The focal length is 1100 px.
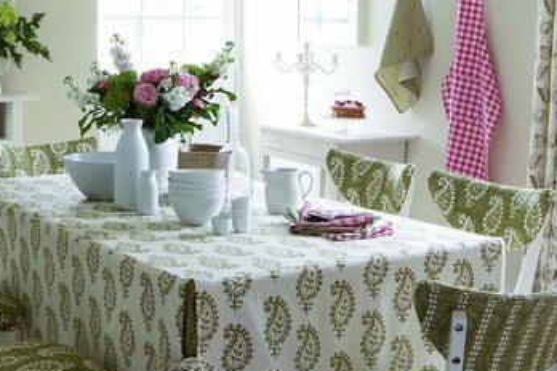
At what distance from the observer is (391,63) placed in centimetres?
543

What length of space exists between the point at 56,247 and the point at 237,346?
29.2 inches

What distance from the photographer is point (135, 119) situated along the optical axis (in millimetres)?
3223

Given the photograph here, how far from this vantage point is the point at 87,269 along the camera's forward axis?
281 centimetres

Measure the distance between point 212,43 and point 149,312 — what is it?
4.41 m

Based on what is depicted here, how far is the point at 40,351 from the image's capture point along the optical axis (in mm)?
2721

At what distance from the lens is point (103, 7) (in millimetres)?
6339

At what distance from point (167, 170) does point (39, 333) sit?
63 centimetres

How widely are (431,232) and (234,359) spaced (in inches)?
30.4

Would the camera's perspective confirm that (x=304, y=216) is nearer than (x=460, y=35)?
Yes

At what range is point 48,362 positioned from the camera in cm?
263

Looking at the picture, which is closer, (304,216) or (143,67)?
(304,216)

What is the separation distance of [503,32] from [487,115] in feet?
1.23

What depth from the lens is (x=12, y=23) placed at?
5.39 metres

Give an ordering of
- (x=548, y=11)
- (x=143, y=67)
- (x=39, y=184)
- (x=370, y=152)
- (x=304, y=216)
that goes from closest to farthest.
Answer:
(x=304, y=216) < (x=39, y=184) < (x=548, y=11) < (x=370, y=152) < (x=143, y=67)

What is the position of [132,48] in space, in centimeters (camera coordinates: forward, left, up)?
(648, 87, 81)

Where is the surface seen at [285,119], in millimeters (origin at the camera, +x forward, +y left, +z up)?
(6517, -42, 392)

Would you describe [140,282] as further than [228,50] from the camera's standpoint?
No

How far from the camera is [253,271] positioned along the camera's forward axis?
8.31 feet

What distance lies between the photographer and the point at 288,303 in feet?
8.40

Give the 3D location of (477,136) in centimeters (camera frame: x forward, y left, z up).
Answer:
(504, -89, 22)

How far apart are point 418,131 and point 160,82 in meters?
2.59

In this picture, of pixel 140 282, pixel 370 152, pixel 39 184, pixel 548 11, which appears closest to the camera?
pixel 140 282
